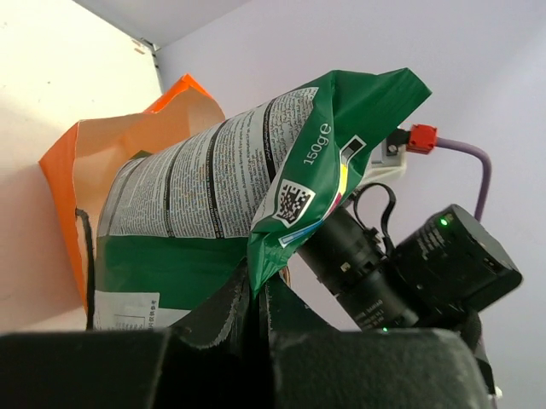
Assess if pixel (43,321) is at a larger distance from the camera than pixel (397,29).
No
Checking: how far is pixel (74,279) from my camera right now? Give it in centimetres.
44cm
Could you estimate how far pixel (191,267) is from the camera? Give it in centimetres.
15cm
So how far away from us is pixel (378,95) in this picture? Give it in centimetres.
12cm
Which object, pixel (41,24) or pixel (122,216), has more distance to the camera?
Pixel (41,24)
